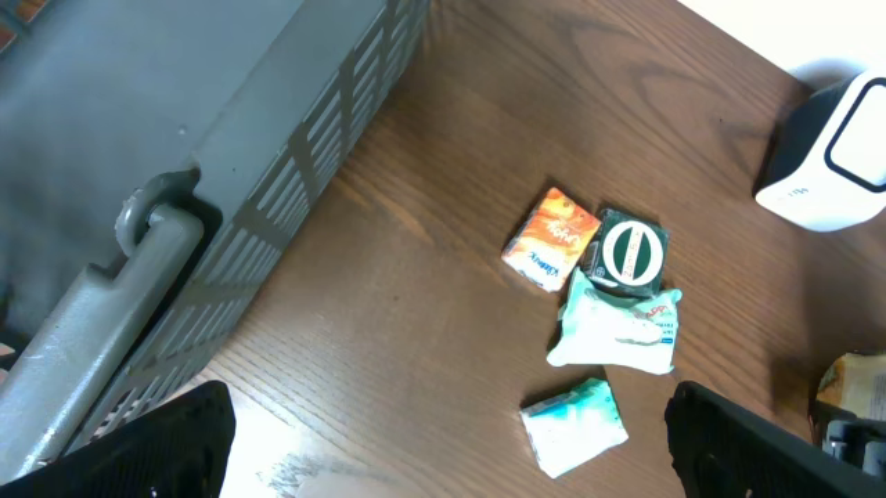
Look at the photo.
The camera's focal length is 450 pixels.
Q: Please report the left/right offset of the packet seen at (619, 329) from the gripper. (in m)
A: 0.141 m to the right
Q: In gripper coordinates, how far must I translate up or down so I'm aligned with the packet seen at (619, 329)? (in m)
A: 0.147 m down
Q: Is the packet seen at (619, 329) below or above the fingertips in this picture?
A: above
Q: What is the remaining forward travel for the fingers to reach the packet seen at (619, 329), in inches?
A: 9.0 in
